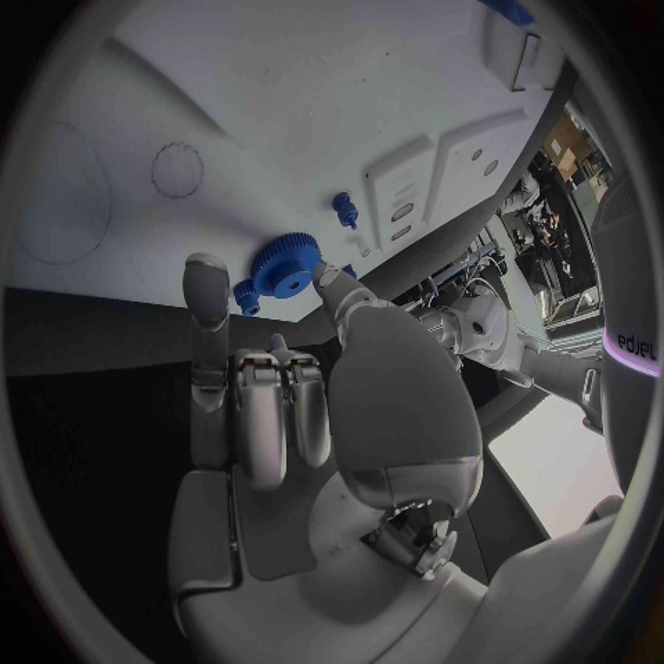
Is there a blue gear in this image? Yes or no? Yes
